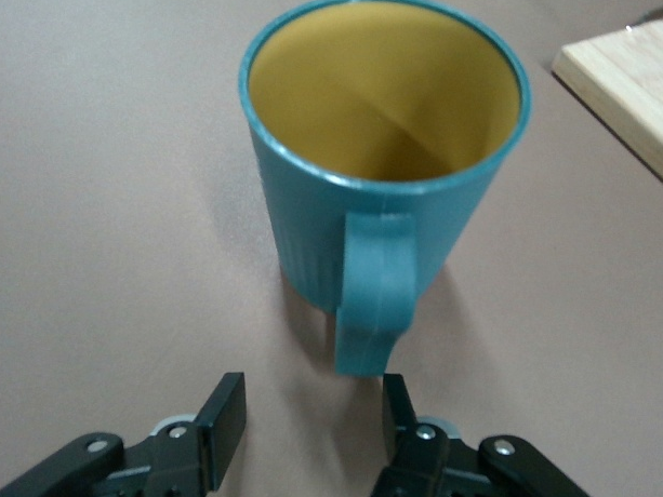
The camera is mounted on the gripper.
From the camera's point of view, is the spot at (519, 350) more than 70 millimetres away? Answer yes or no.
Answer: Yes.
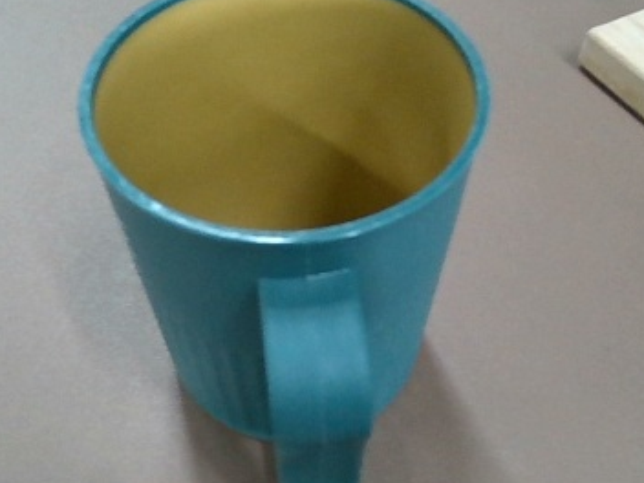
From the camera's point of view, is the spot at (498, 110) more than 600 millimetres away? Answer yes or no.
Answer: No.
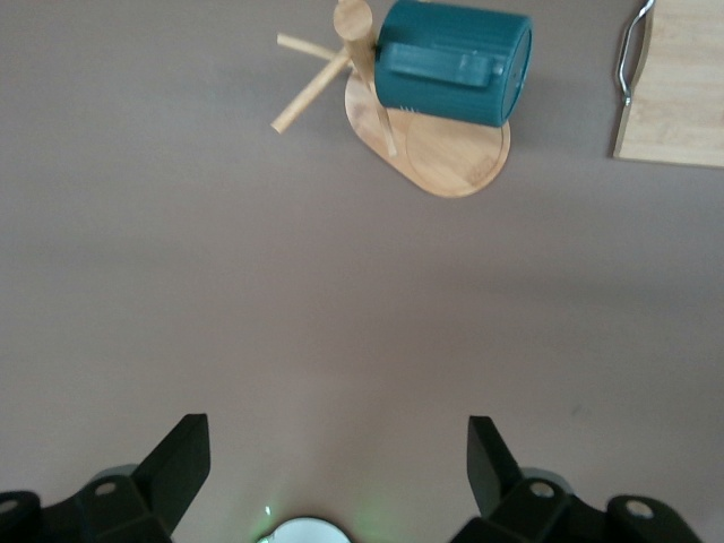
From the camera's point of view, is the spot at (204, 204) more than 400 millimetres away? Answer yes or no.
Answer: Yes.
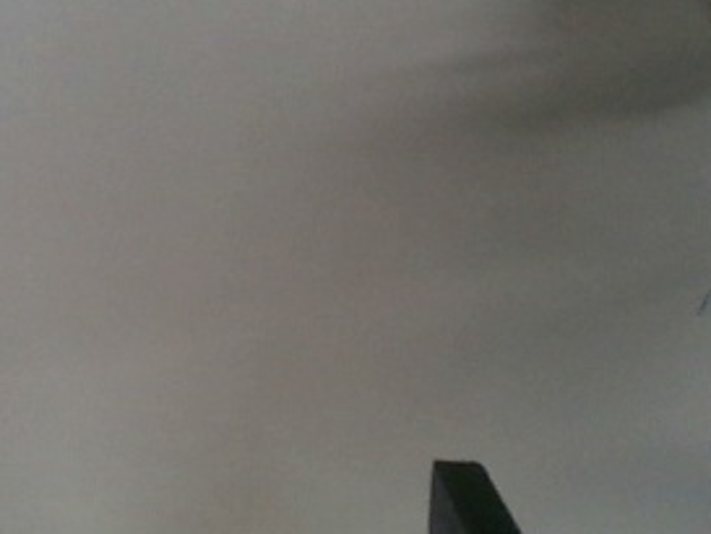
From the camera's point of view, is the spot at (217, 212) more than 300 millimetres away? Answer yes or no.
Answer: Yes.
